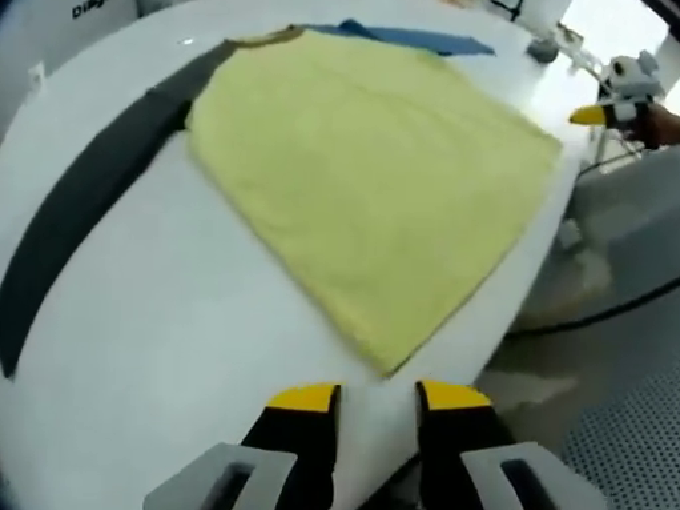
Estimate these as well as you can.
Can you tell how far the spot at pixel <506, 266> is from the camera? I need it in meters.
0.177 meters
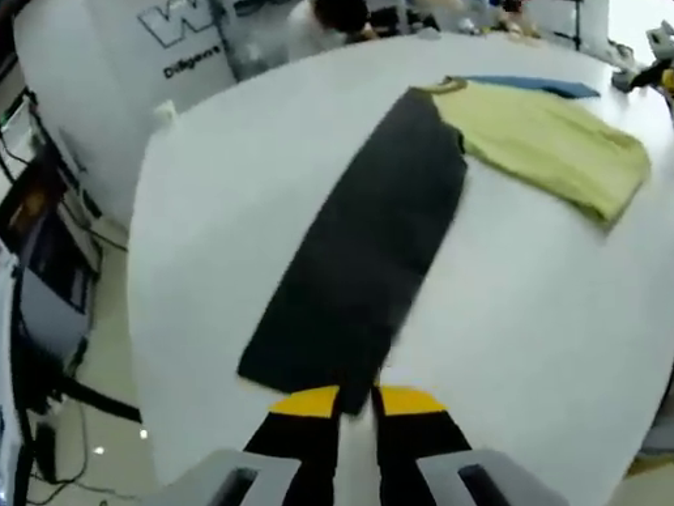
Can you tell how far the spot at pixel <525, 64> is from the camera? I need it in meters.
0.546 meters
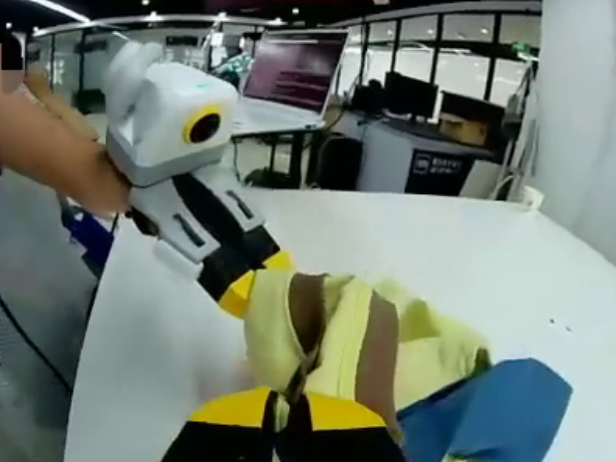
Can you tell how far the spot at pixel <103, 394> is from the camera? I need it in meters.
0.255 meters
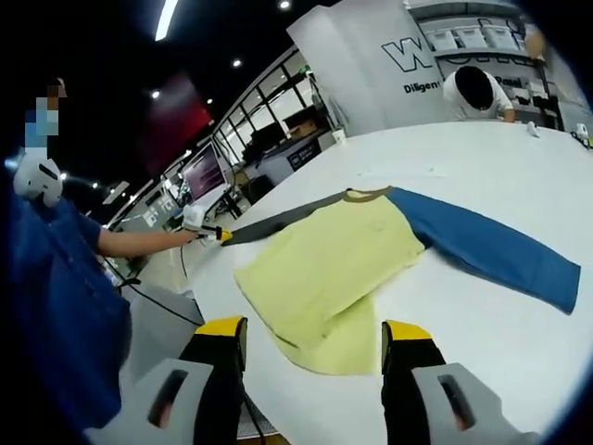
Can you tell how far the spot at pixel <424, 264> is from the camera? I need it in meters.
0.240 meters
